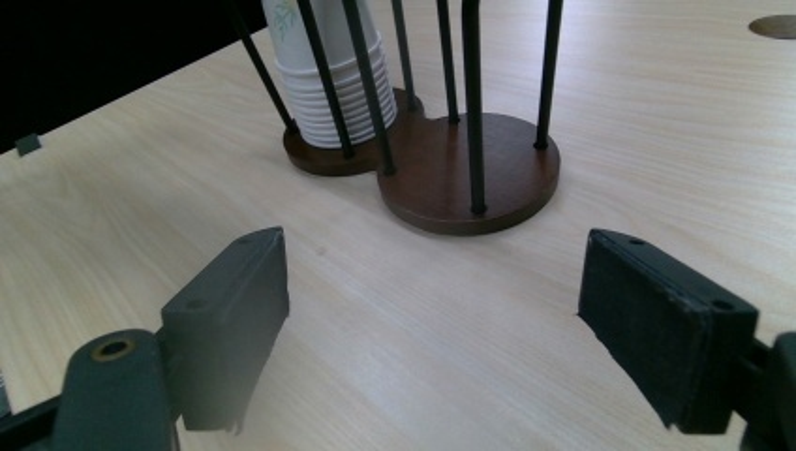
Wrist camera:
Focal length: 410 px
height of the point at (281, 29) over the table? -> 9.1 cm
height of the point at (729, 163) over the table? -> 0.0 cm
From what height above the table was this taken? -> 15.7 cm
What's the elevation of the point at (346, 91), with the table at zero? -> 5.0 cm
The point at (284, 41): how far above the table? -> 8.4 cm
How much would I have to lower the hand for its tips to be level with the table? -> 7.4 cm
